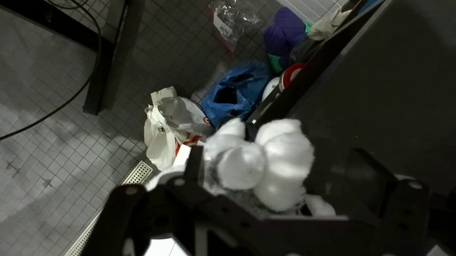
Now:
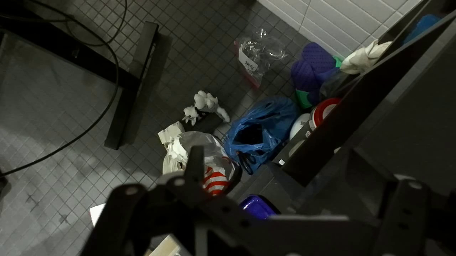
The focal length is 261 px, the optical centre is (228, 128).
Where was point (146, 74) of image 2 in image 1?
[120, 38]
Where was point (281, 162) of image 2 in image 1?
[254, 121]
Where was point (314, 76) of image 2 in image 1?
[285, 41]
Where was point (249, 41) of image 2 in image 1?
[224, 5]
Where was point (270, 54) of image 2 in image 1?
[244, 18]
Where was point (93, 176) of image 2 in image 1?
[73, 142]
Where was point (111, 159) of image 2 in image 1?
[90, 125]
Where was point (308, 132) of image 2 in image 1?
[278, 94]
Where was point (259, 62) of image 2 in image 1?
[234, 27]
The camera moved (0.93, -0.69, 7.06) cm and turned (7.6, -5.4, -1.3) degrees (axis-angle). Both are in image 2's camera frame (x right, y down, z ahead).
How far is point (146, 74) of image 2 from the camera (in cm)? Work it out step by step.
In image 1: (120, 38)
Lens distortion: small
Corrected for the turn = (120, 38) rotated by (-7.6, 5.4, 1.3) degrees = (153, 76)
Disparity in x = 153 - 146 = 7 px, too small to triangulate
Estimated depth: about 121.9 cm
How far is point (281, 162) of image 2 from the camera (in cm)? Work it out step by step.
In image 1: (254, 121)
Lens distortion: small
Corrected for the turn = (254, 121) rotated by (-7.6, 5.4, 1.3) degrees = (279, 157)
Disparity in y = 157 - 162 = -5 px, too small to triangulate
Estimated depth: about 75.5 cm
